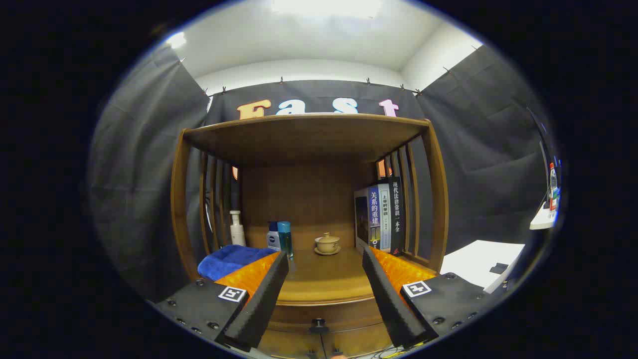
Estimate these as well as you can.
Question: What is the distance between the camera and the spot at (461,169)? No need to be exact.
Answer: 87 centimetres

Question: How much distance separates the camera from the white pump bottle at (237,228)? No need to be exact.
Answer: 47 centimetres

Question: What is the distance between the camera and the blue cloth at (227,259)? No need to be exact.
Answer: 32 centimetres

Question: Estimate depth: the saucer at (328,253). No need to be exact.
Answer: 50 centimetres

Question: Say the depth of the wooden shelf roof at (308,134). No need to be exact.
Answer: 36 centimetres

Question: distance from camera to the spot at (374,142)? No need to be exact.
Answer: 42 centimetres

